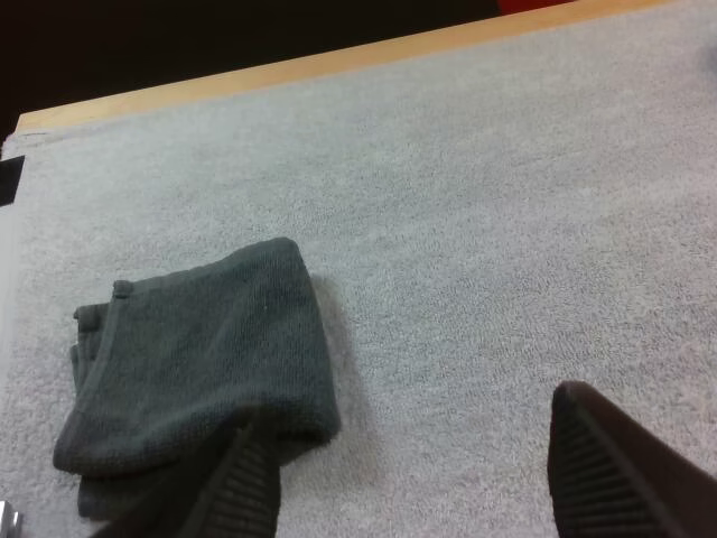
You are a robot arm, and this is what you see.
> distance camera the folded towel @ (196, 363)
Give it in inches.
I'd say 13 inches.
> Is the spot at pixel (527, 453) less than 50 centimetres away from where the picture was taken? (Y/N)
Y.
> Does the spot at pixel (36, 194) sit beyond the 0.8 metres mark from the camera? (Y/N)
N.
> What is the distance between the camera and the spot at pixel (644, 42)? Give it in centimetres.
Estimated at 53 centimetres.
